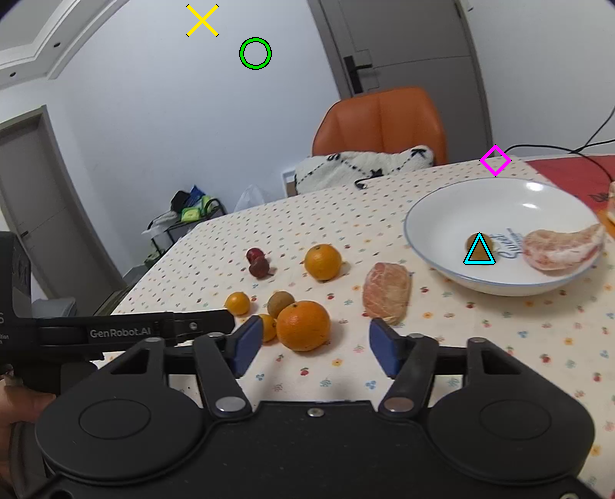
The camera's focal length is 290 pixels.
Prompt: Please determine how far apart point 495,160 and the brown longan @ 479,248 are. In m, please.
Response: 0.35

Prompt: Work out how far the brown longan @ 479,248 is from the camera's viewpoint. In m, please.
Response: 0.23

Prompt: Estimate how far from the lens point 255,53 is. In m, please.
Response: 1.44

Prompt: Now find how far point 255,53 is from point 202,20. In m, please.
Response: 0.49

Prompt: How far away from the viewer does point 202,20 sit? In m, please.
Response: 1.31

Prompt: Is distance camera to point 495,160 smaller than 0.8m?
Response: yes

